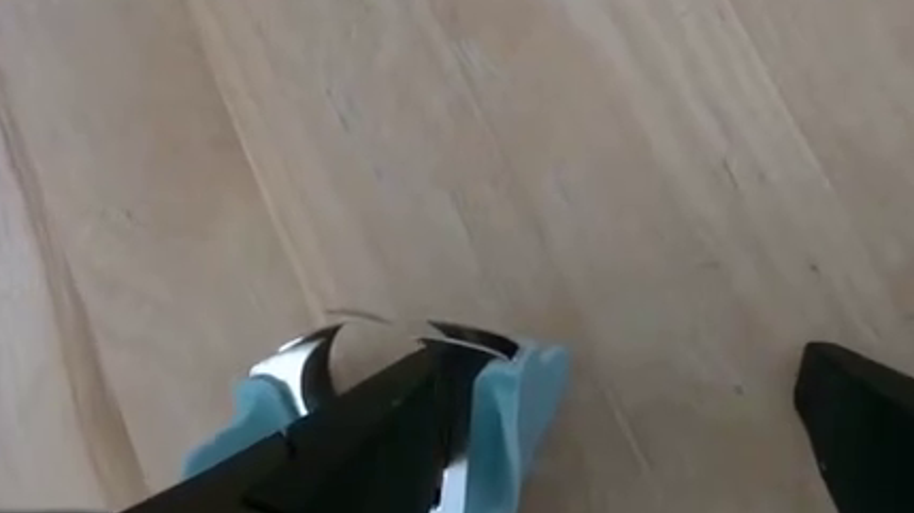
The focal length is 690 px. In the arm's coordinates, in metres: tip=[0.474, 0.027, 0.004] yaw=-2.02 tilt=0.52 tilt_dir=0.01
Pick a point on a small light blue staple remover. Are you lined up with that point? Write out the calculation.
Small light blue staple remover: at (450, 452)
Spot straight below the gripper: (630, 370)
Error right in the image ≈ -0.024 m
Error up in the image ≈ -0.012 m
Image right, in the arm's axes = (cos(yaw), sin(yaw)) = (cos(-2.02), sin(-2.02)) = (-0.434, -0.901)
Image up, in the arm's axes = (-sin(yaw), cos(yaw)) = (0.901, -0.434)
Move = error right × image right + error up × image up = -0.024 × (-0.434, -0.901) + (-0.012) × (0.901, -0.434) = (0.000, 0.027) m
Goal = tip + move = (0.474, 0.027) + (0.000, 0.027) = (0.474, 0.054) m
Length of the move = √(0.000² + 0.027²) = 0.027 m
Lined up (within 0.02 m)? 0.027 ≥ 0.02, so no
